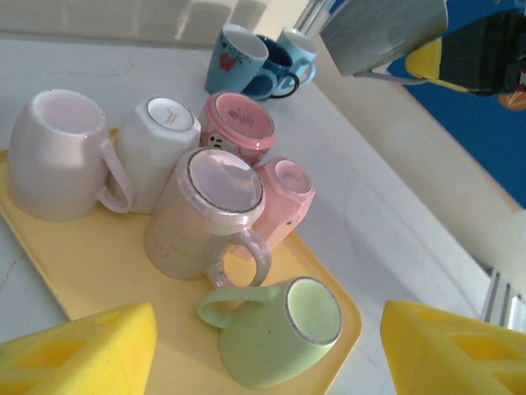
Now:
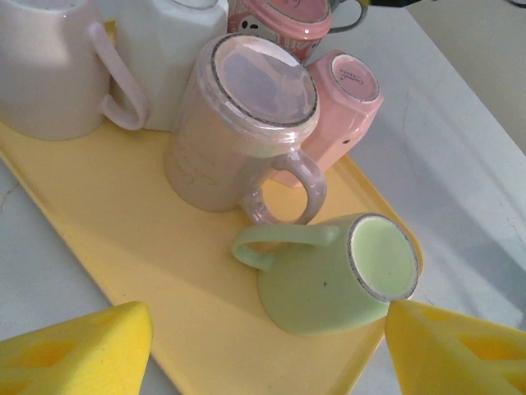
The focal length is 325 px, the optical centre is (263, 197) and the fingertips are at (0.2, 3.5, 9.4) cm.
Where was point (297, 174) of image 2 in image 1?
[249, 248]
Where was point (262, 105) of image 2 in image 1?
[222, 198]
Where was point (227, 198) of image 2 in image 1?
[194, 268]
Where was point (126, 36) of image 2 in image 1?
[126, 148]
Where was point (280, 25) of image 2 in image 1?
[238, 141]
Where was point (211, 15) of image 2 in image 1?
[188, 134]
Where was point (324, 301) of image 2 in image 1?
[270, 348]
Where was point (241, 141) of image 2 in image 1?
[206, 223]
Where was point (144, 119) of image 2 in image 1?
[131, 205]
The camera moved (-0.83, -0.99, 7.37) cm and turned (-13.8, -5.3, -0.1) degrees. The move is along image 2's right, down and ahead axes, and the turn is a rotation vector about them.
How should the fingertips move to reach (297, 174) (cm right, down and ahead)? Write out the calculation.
Match in image 1: (249, 248)
Lens distortion: small
Without the rotation = (249, 248) rotated by (13.8, 5.3, 0.1) degrees = (279, 169)
Disparity in x = 279 − 297 = -18 px
Pixels from centre = 279 − 263 = 16 px
Depth = (focal length × move right − pixels from centre × move ahead) ÷ disparity = (325 × (-0.83) − 16 × 7.37) ÷ (-18) = (-269.75 − 117.92) ÷ (-18) = -387.67 ÷ (-18) = 21.5 cm
Right of the camera = (x − centre x) × depth ÷ focal length = (297 − 263) × 21.5 ÷ 325 = 2.2 cm
Down from the camera = (y − centre y) × depth ÷ focal length = (174 − 197) × 21.5 ÷ 325 = -1.5 cm
From the fingertips = (right, down, depth) − fingertips = (2.2, -1.5, 21.5) − (0.2, 3.5, 9.4) = (2.0, -5.0, 12.1) cm
Between the fingers? no
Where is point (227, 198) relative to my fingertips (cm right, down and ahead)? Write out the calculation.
Match in image 1: (194, 268)
Lens distortion: small
Without the rotation = (194, 268) rotated by (13.8, 5.3, 0.1) degrees = (226, 188)
Disparity in y = 188 − 198 = -10 px
Pixels from centre = 188 − 197 = -9 px
Depth = (focal length × move down − pixels from centre × move ahead) ÷ disparity = (325 × (-0.99) − (-9) × 7.37) ÷ (-10) = (-321.75 − (-66.33)) ÷ (-10) = -255.42 ÷ (-10) = 25.5 cm
Right of the camera = (x − centre x) × depth ÷ focal length = (227 − 263) × 25.5 ÷ 325 = -2.8 cm
Down from the camera = (y − centre y) × depth ÷ focal length = (198 − 197) × 25.5 ÷ 325 = 0.1 cm
From the fingertips = (right, down, depth) − fingertips = (-2.8, 0.1, 25.5) − (0.2, 3.5, 9.4) = (-3.0, -3.4, 16.1) cm
Between the fingers? no
